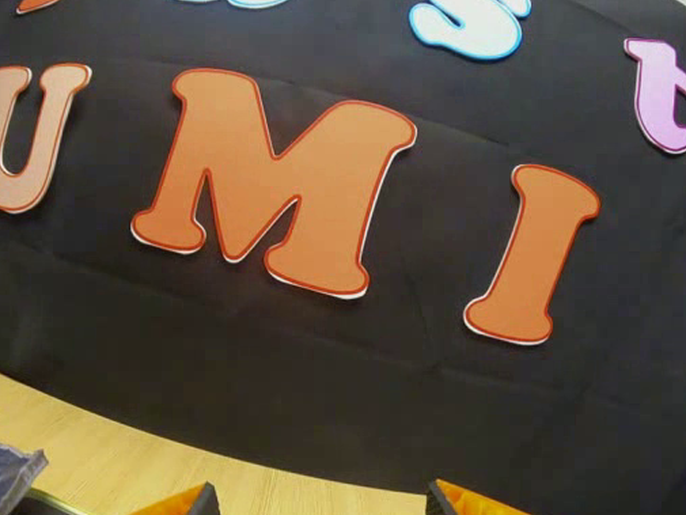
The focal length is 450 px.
As far as I can tell, point 72,427 is 58.9 centimetres from the camera.
A string stretched from point 314,148 to point 417,294 would measure 27.7 centimetres.
Measured in 3D, the distance from point 72,427 to point 141,118 is 59.1 centimetres.
Along the camera's viewing axis, point 314,148 is 60.0 centimetres out.
Point 485,375 is at a depth of 63.4 centimetres.
The camera is separated from point 141,118 by 59.2 centimetres.
Measured from the camera, point 417,294 is 62.1 centimetres away.
